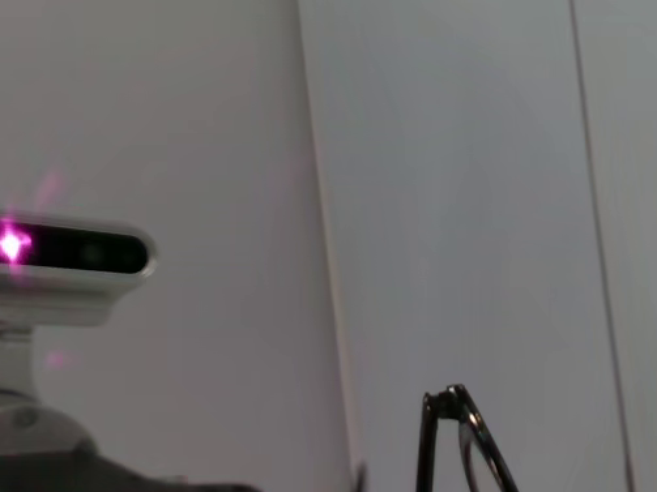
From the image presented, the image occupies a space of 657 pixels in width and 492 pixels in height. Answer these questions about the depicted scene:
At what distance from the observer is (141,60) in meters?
0.723

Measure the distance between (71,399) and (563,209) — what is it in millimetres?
466

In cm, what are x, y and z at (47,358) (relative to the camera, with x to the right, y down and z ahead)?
(-24.9, 10.0, 70.9)

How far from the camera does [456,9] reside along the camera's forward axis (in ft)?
1.904

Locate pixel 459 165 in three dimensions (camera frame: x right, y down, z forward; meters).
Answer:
(0.099, -0.062, 0.602)

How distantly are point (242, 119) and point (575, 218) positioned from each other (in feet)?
1.249

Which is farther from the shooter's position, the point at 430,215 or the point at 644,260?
the point at 430,215

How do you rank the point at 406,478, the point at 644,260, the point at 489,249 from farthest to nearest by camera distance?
the point at 406,478 → the point at 489,249 → the point at 644,260

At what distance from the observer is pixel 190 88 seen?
754mm

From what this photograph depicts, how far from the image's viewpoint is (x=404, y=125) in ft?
2.181

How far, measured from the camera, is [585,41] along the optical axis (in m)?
0.476

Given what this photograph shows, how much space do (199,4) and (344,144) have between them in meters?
0.184

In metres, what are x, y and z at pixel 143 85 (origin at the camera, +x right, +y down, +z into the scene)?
(-0.169, -0.147, 0.734)

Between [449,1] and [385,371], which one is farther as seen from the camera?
[385,371]

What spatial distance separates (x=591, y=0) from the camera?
1.537ft

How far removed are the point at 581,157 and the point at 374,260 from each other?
0.288 metres

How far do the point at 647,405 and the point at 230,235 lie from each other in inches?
16.97

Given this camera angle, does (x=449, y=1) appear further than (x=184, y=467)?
No

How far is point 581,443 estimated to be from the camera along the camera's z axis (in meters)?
0.527

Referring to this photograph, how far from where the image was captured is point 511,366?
1.909 feet

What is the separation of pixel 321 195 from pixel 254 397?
0.216 meters

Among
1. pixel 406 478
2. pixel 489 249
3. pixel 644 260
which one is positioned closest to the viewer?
pixel 644 260

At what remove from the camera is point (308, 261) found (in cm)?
80.4
